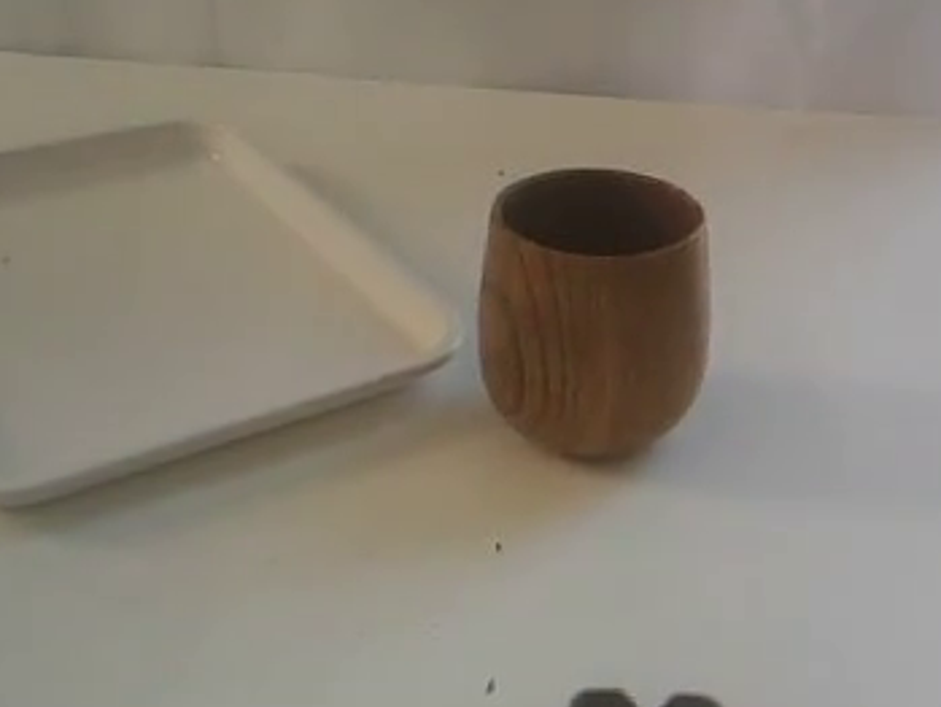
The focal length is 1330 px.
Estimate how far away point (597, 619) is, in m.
0.38
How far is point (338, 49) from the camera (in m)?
0.72
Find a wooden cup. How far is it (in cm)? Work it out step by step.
Position in the image: (597, 314)
Endpoints: (594, 168), (594, 462)
Apparent span = 462 − 168 = 294 px
Physical span ≈ 9.6 cm
Distance from the camera = focal length × physical span / apparent span = 1330 × 9.6 / 294 = 43.4 cm
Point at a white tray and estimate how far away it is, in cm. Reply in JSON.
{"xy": [101, 300], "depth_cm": 50.2}
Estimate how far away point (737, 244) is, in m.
0.58
